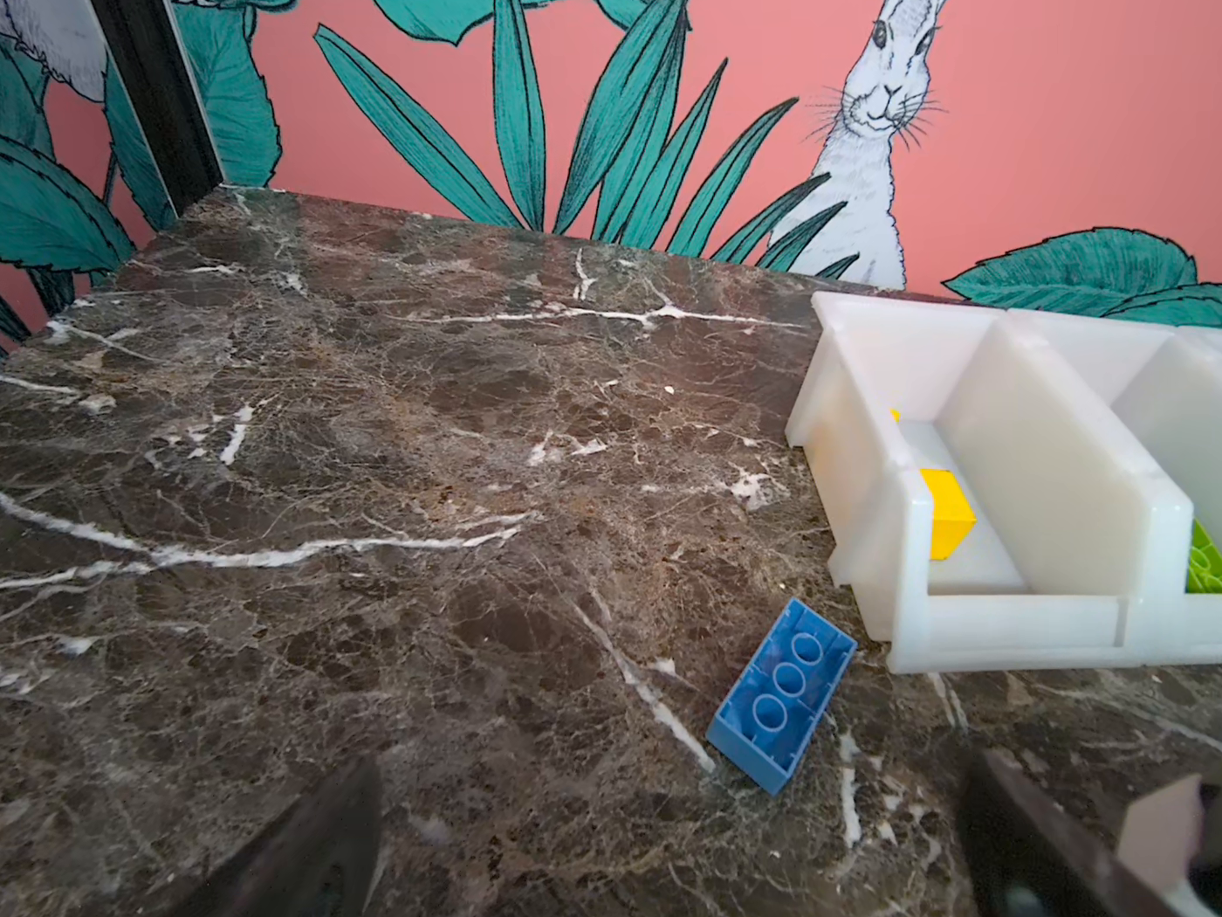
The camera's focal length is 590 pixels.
What's the depth to the blue brick located at 763,727, in m?
Answer:
0.216 m
Give me a length estimate for the blue brick located at 763,727. (Unit: m)
Answer:
0.068 m
Looking at this photo, what's the depth of the yellow lego located at 955,520, in m?
Answer:
0.288 m
